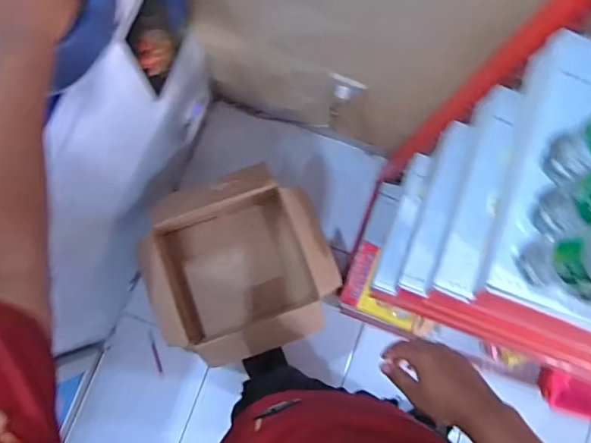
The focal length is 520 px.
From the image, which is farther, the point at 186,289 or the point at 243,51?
the point at 243,51

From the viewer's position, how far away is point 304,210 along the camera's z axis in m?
1.176

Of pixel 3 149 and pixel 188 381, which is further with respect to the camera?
pixel 188 381

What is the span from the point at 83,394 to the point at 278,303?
575mm

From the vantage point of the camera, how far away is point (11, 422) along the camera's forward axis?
30.6cm

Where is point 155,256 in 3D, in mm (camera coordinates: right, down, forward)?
(-292, 72, 1093)

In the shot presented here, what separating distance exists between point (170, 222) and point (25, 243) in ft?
2.446

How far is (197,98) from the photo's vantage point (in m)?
1.433

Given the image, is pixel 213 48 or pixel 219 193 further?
pixel 213 48

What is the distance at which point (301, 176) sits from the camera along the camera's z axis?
1683 millimetres

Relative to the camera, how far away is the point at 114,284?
4.480 feet

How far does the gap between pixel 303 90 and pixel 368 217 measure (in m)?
0.422

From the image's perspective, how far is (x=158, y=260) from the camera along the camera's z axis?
1.089 m

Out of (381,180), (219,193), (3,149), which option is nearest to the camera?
(3,149)

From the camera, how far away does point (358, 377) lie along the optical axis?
1573 millimetres

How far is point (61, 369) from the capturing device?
124.6 cm

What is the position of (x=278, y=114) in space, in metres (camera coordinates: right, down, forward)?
(-0.053, -0.331, 1.608)

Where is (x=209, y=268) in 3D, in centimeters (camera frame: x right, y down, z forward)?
(-20.7, 11.4, 125.2)

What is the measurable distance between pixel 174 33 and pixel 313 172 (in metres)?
0.724

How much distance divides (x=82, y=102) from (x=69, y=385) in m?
0.774

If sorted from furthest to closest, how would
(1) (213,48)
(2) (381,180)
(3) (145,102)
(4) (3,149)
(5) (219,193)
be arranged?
(2) (381,180), (1) (213,48), (5) (219,193), (3) (145,102), (4) (3,149)

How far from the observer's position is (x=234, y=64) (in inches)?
57.32

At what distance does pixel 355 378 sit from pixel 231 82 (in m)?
0.960
